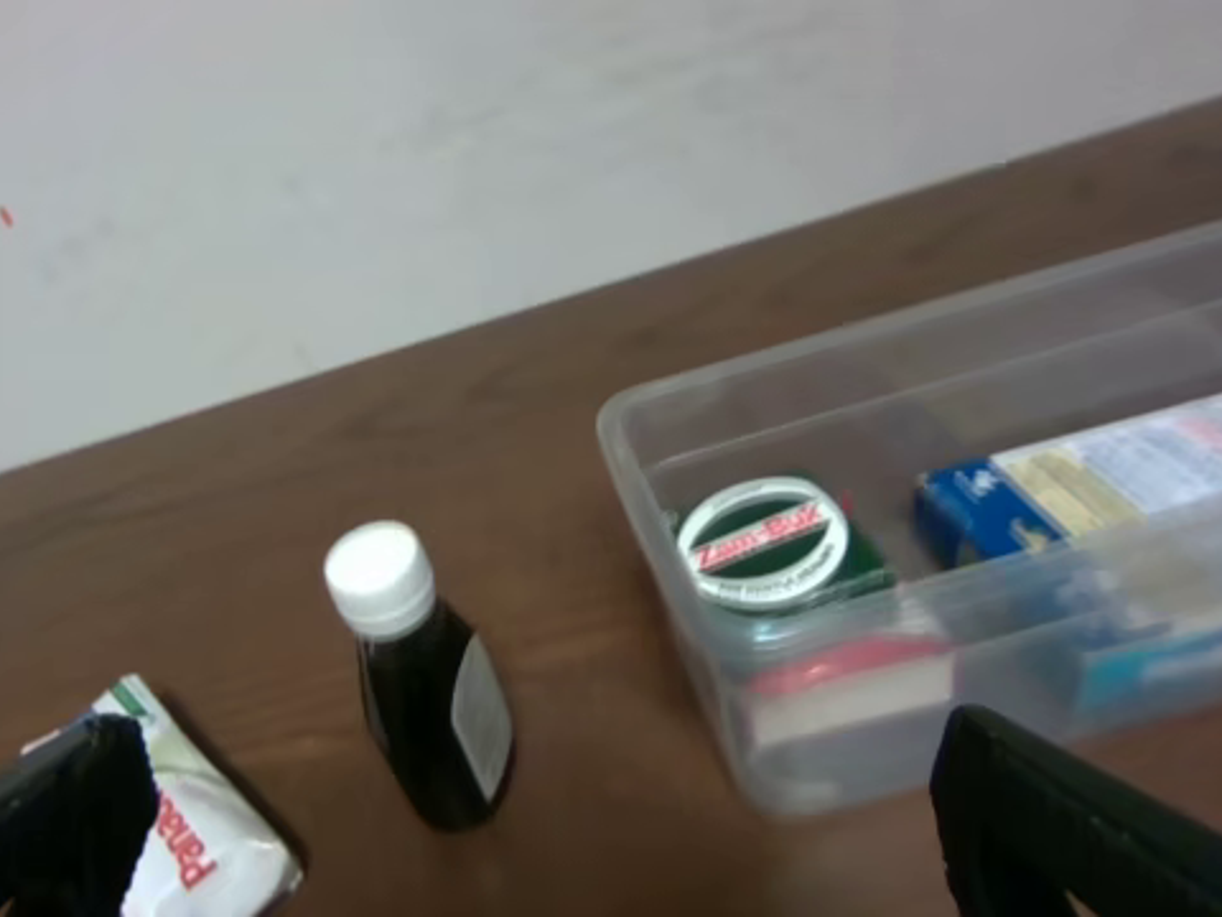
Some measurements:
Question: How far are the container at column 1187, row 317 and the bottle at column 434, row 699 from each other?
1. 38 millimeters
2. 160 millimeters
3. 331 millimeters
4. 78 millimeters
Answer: 3

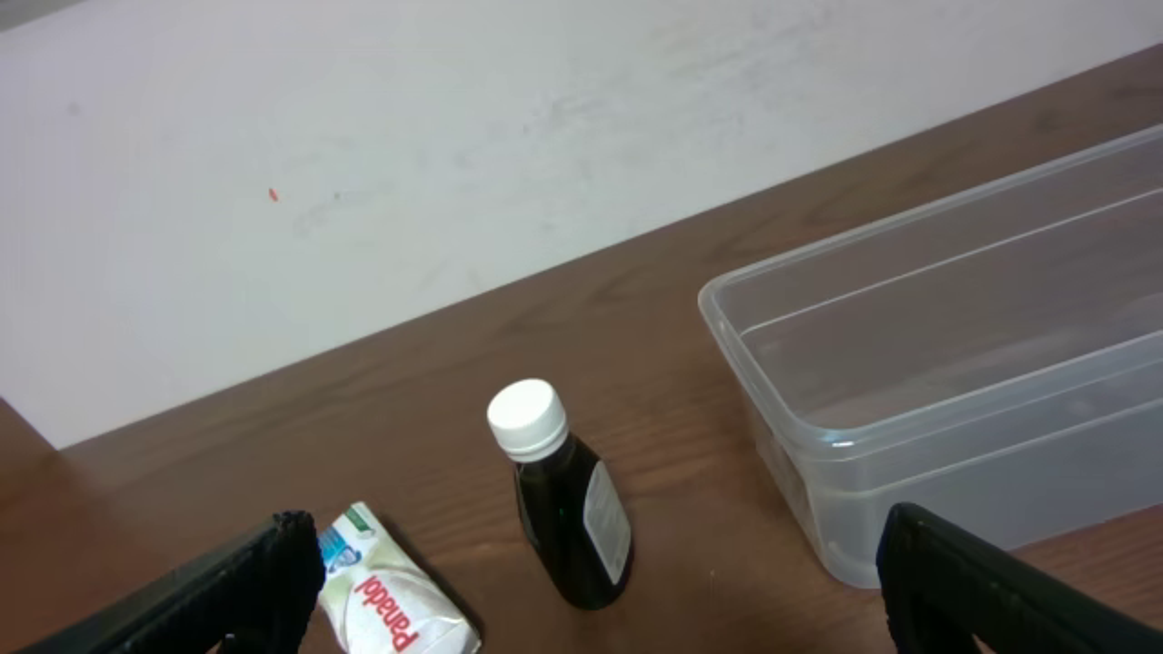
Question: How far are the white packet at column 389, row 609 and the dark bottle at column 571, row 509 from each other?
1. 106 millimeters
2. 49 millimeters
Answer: 1

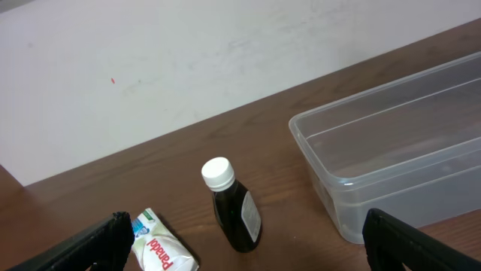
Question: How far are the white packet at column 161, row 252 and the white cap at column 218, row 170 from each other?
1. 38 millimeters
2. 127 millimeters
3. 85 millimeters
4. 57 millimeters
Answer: 2

